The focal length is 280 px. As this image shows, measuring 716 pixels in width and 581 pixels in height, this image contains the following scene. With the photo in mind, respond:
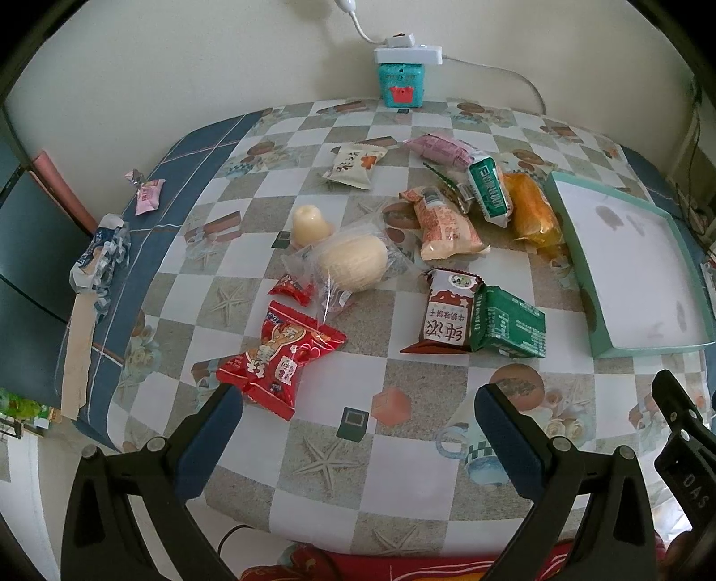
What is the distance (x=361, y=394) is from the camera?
20.4cm

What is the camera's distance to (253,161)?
376 millimetres

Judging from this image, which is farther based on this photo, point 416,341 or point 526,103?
point 526,103

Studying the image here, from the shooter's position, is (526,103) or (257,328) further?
(526,103)

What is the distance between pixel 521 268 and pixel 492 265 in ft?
0.11

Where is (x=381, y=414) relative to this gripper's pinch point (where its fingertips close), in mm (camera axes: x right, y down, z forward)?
(19, 46, 65)

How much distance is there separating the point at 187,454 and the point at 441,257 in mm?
221

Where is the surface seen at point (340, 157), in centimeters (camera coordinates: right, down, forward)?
(-2.0, -19.2, 31.5)

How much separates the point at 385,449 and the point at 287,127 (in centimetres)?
51.6

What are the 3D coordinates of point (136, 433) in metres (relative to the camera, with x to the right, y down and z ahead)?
(-0.242, 0.139, 0.205)

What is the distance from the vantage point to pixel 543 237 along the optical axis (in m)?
0.21

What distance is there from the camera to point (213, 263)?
288mm

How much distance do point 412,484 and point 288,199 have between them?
32.5cm

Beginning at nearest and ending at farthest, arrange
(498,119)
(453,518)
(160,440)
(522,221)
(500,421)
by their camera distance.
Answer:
(160,440)
(500,421)
(453,518)
(522,221)
(498,119)

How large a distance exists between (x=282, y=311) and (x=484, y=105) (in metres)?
0.53

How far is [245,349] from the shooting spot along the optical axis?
0.771 feet

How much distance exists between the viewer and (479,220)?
0.866 ft

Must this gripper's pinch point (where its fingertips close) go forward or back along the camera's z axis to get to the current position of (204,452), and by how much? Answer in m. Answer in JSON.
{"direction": "back", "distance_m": 0.061}

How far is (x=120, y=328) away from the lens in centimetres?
27.2

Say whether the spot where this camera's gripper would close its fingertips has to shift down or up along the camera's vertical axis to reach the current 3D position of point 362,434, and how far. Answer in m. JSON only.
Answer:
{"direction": "down", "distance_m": 0.060}

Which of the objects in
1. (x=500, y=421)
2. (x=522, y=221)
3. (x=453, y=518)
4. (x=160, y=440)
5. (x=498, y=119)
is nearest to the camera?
(x=160, y=440)

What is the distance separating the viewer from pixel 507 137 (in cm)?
33.2

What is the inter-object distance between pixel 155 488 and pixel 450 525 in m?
0.19

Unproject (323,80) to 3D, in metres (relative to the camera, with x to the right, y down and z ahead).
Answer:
(-0.069, -0.467, 0.422)

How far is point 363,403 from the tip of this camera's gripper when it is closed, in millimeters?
81

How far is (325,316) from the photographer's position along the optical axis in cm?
23.2

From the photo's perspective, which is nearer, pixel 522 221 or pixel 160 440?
pixel 160 440
